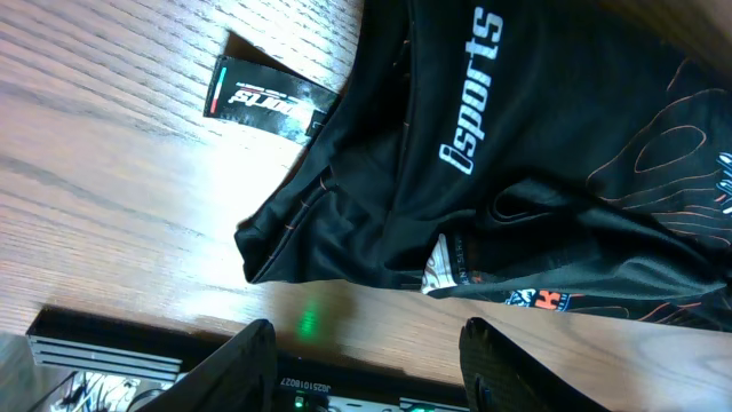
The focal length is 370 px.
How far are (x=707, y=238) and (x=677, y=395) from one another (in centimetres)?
34.8

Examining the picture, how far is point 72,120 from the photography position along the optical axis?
15.9cm

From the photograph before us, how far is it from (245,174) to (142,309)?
168mm

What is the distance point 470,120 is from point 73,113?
0.164 meters

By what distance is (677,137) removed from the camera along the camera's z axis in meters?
0.149

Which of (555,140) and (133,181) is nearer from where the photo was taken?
(555,140)

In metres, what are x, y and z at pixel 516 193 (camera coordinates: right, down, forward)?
(0.064, -0.006, 0.160)

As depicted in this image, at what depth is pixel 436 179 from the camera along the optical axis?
0.147 meters

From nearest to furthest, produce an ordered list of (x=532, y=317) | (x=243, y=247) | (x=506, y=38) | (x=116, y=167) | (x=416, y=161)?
1. (x=506, y=38)
2. (x=416, y=161)
3. (x=116, y=167)
4. (x=243, y=247)
5. (x=532, y=317)

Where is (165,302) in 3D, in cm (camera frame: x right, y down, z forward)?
(-14.6, 6.9, 26.5)

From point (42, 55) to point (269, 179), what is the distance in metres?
0.097

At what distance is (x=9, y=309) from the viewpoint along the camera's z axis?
0.885 feet

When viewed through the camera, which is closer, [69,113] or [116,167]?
[69,113]

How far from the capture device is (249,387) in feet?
0.251

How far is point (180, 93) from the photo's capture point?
0.151m

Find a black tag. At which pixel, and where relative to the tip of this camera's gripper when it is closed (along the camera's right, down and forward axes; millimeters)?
(269,96), offset (-39, -78, 54)

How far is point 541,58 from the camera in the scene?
12.0cm

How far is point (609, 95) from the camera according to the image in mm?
133

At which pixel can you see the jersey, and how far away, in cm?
(549, 172), 15.6 cm
